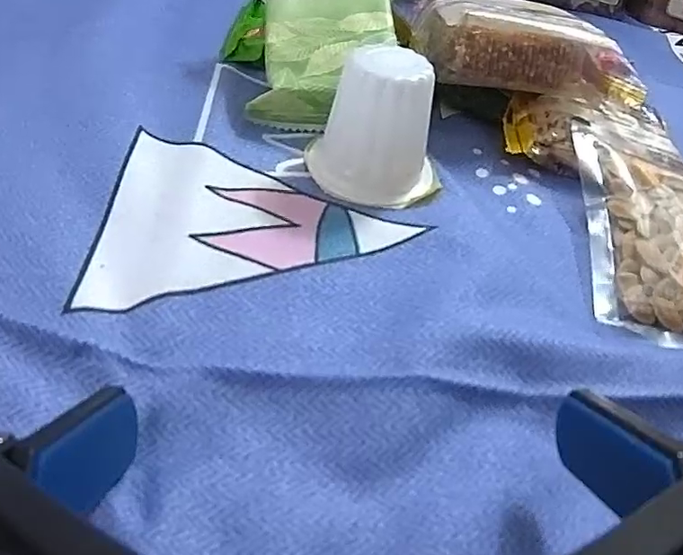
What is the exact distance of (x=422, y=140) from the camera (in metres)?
0.221

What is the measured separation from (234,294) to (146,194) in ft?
0.160

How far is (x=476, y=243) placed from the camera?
8.32 inches

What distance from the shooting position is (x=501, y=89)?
0.266 m

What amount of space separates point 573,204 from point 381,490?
149mm

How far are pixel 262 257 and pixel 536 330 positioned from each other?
8.1 centimetres

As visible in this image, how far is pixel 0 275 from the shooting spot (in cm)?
16.4

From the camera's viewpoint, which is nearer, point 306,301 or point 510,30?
point 306,301

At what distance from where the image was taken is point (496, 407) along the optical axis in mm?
169

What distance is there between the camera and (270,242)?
199 mm

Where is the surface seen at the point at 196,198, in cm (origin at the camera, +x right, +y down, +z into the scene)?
(-4.5, -2.4, 20.6)

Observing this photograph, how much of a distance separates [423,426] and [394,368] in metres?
0.017

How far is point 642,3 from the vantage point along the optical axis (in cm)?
51.2

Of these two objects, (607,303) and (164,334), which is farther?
(607,303)

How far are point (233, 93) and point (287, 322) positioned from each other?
12.0 cm

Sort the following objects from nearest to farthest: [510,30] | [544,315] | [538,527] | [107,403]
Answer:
[107,403], [538,527], [544,315], [510,30]

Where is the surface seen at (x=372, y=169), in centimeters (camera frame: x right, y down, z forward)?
(1.0, -3.6, 22.0)

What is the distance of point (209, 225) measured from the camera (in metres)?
0.198

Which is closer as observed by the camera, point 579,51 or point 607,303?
point 607,303

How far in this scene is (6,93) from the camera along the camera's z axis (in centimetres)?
23.0

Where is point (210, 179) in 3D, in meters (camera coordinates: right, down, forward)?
(-0.043, -0.032, 0.215)

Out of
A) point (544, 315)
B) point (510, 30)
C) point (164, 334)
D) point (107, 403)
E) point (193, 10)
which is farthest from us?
point (193, 10)

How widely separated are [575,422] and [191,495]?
0.271 ft
